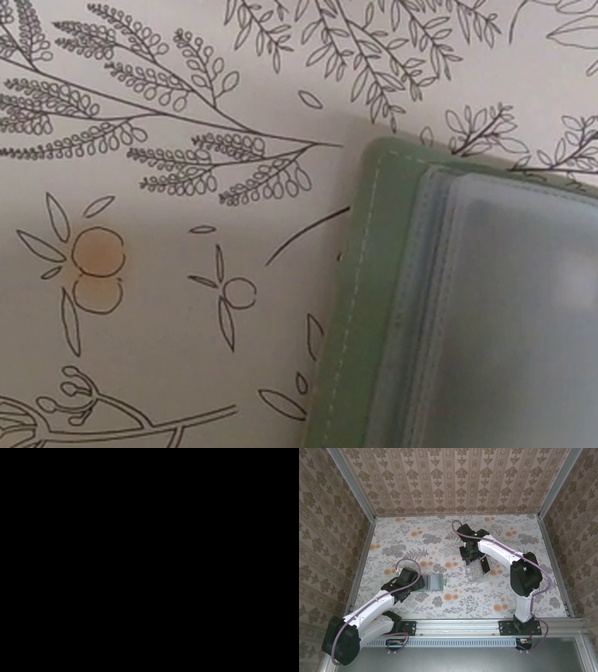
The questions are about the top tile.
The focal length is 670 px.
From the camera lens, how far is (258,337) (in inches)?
5.31

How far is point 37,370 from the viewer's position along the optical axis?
0.416ft

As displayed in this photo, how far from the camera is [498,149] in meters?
0.15

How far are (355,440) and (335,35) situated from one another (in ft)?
0.28

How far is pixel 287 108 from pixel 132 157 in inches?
1.35

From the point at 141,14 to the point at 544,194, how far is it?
0.09m

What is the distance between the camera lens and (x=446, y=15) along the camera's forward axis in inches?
6.02

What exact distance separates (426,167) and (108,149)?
65mm

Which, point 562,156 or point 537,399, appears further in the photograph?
point 562,156

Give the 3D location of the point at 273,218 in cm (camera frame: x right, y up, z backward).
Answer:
(-0.5, 0.1, -13.9)

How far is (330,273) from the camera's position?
139mm

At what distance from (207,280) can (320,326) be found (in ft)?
0.08

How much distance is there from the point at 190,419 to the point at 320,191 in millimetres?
54

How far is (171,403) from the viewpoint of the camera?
0.426ft

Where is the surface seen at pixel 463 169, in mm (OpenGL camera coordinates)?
(33, 11, -137)

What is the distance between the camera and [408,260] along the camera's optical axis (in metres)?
0.14

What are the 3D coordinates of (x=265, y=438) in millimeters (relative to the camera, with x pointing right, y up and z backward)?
(-7, -43, -132)

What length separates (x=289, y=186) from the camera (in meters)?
0.14

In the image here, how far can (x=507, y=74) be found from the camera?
0.502 feet

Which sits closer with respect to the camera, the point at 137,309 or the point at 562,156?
the point at 137,309
